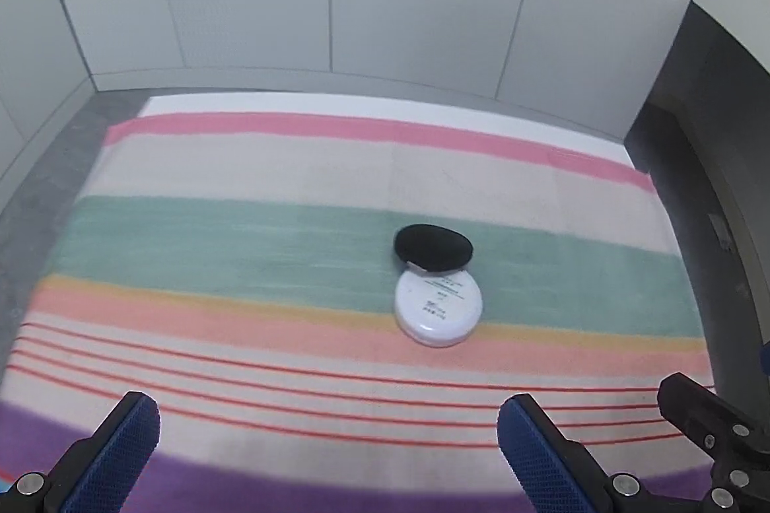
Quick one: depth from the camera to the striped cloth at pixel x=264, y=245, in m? About 0.288 meters
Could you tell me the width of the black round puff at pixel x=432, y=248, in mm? About 52 millimeters
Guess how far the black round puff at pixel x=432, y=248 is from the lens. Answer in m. About 0.260 meters
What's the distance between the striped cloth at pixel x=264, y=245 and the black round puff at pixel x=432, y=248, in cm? About 11.8 centimeters
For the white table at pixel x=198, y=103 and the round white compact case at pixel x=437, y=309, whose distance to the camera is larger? The white table
